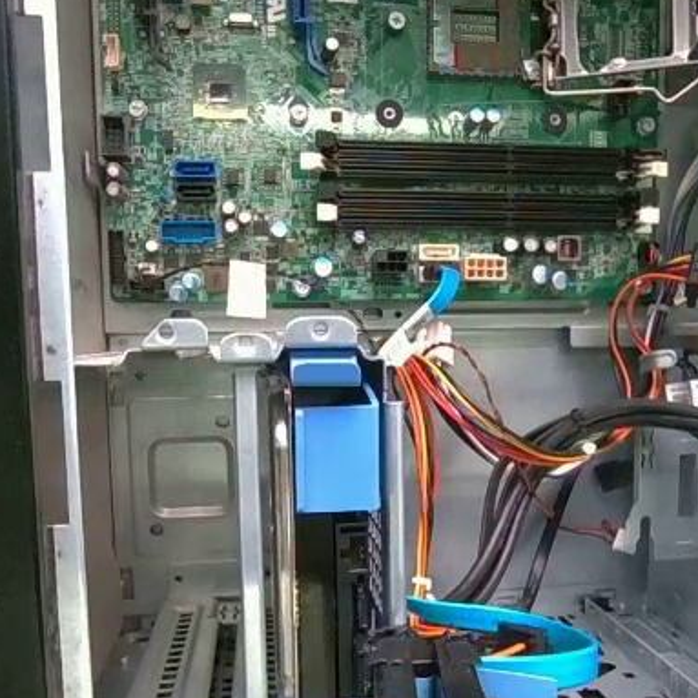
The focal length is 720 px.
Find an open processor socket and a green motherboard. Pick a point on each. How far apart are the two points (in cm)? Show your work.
Open processor socket: pixel (615, 22), depth: about 32.1 cm
Green motherboard: pixel (332, 104), depth: about 30.9 cm
Offset in the image plane: about 13.3 cm
Depth offset = 32.1 - 30.9 = 1.2 cm
Distance = sqrt(offset in the image plane^2 + depth offset^2) = sqrt(13.3^2 + 1.2^2) = 13.4 cm
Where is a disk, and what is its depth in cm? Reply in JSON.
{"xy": [332, 560], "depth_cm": 18.6}
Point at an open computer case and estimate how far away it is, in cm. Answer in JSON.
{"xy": [177, 478], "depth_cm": 32.8}
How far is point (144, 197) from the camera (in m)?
0.300
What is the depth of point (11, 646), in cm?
15.5
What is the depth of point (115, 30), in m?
0.293
